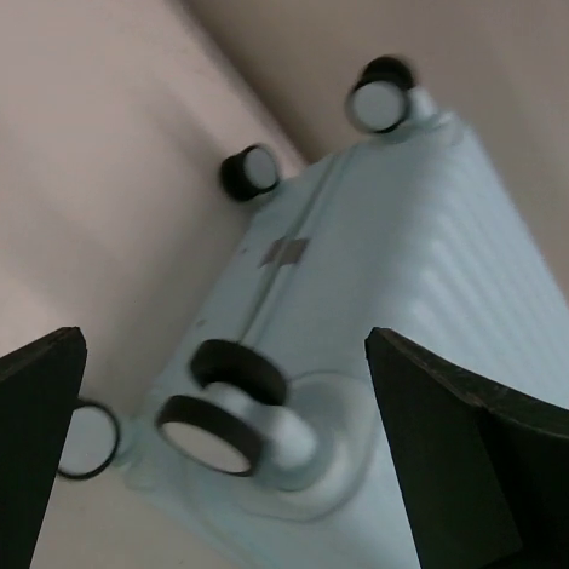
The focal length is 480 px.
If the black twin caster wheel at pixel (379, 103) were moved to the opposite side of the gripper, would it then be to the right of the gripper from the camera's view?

no

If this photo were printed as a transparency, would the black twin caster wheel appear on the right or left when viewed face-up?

right

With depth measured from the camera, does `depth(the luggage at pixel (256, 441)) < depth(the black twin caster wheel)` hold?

yes

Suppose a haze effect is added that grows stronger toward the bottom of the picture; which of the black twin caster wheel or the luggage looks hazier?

the luggage

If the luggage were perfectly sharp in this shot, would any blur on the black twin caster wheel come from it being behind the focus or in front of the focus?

behind the focus

